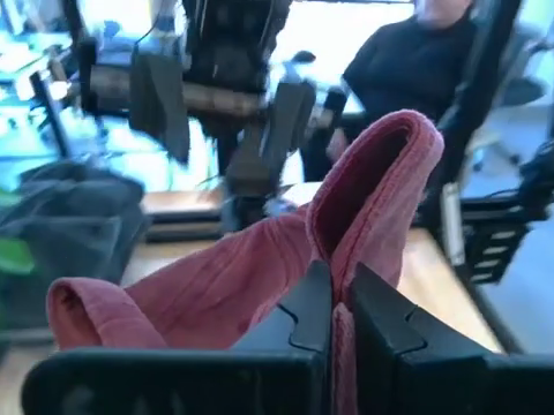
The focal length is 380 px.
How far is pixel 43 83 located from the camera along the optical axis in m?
1.82

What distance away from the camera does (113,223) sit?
1.608ft

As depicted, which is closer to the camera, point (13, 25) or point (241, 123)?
point (241, 123)

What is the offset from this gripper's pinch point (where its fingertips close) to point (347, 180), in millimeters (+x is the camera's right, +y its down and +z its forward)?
(8, -28, 6)

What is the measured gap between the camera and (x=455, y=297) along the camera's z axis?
0.64m

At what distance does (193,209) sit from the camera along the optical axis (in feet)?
2.63

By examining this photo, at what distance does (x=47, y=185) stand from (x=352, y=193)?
526 millimetres

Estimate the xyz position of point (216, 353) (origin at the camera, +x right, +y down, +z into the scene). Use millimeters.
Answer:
(-6, 14, 36)

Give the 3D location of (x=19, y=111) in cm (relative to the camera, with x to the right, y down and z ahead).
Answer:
(-187.2, -70.0, 277.1)

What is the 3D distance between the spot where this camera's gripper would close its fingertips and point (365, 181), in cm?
3.2

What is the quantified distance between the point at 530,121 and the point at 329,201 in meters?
3.49

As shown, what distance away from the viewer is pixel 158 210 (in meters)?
0.80

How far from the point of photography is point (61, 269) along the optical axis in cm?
43.6

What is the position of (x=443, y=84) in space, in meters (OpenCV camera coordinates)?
(0.597, -0.440, 1.311)

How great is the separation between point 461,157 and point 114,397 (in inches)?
28.93

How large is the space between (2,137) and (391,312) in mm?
3300

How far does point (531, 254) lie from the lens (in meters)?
1.68

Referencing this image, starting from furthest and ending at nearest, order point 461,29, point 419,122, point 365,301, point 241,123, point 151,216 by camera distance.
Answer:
point 461,29
point 151,216
point 241,123
point 419,122
point 365,301

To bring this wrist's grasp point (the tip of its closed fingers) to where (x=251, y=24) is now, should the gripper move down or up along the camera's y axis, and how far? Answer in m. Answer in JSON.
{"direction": "up", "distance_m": 0.156}

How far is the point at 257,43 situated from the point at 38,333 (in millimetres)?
416

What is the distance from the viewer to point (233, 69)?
0.953 ft

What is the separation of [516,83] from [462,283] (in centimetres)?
169.2

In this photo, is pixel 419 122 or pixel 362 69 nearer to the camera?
pixel 419 122

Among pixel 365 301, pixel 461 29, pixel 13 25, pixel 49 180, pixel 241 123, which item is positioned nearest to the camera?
pixel 365 301

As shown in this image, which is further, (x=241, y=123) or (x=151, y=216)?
(x=151, y=216)

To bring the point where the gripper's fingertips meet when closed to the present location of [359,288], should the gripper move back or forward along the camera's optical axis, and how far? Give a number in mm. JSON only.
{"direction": "back", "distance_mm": 26}

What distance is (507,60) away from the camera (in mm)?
558
